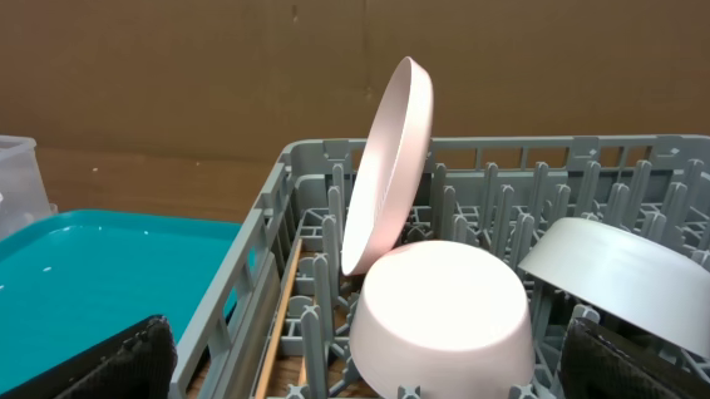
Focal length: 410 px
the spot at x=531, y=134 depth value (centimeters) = 55.7
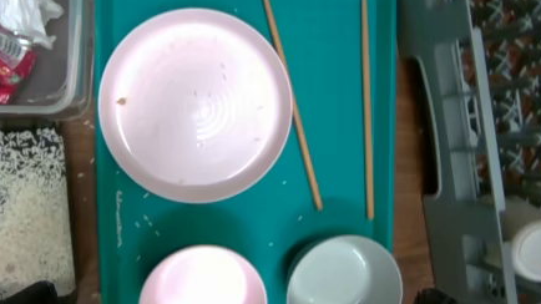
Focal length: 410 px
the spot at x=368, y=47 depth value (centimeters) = 44.2
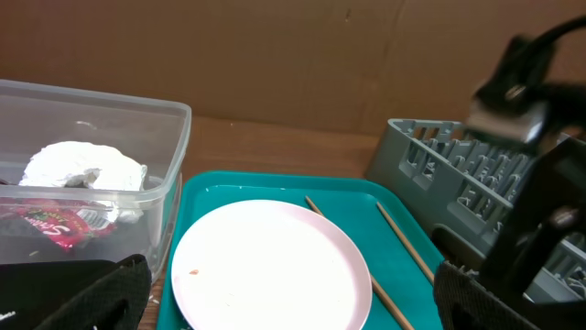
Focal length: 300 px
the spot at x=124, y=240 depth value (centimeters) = 22.9
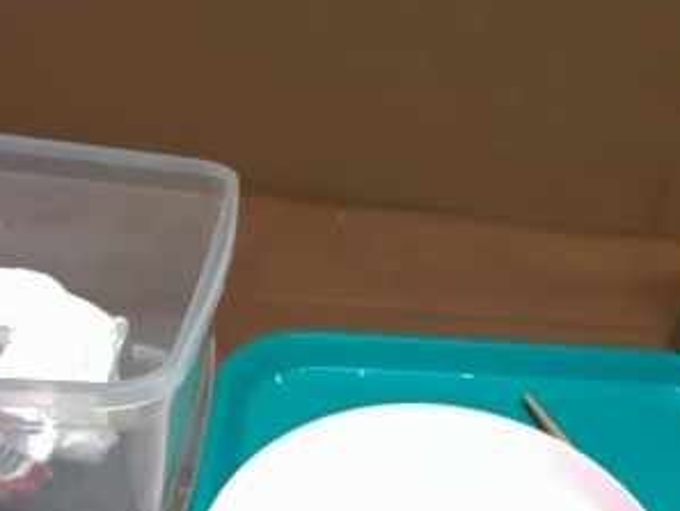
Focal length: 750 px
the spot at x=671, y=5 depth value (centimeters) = 54.7
